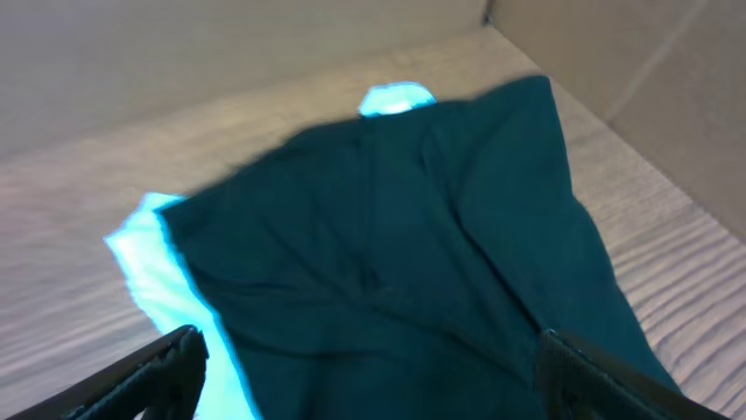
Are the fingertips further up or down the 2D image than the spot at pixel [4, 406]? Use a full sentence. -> In the 2D image, the fingertips appear further up.
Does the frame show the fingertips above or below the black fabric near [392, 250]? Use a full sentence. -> In the frame, the fingertips are below the black fabric near [392, 250].
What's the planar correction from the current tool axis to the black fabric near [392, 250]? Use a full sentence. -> The alignment correction needed for the black fabric near [392, 250] in gripper coordinates is 13 mm to the right and 48 mm down.
